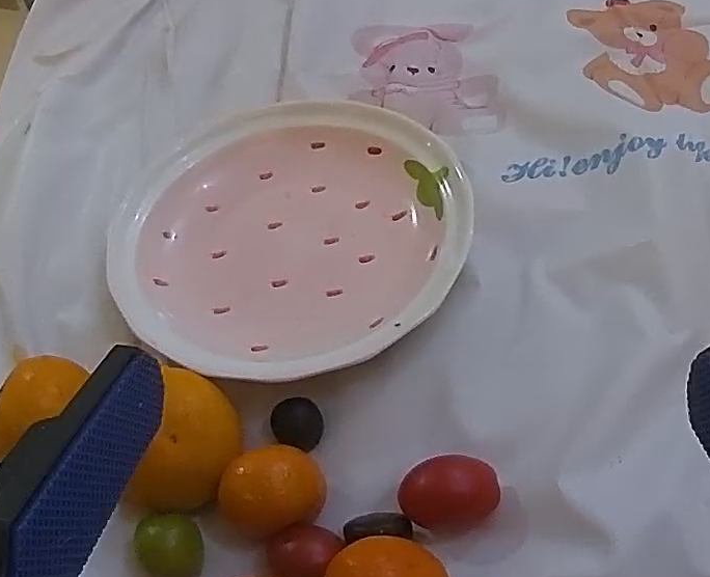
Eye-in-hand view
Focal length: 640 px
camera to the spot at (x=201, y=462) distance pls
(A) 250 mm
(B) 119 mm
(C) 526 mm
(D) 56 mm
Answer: A
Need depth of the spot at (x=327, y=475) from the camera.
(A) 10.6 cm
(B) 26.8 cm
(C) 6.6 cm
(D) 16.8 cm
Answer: B
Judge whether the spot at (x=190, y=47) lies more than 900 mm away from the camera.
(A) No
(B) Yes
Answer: A
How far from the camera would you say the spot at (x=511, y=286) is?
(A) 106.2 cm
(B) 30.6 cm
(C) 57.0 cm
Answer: B
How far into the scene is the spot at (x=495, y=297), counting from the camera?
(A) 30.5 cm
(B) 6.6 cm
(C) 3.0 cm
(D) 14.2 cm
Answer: A
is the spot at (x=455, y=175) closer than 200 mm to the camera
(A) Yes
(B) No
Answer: B
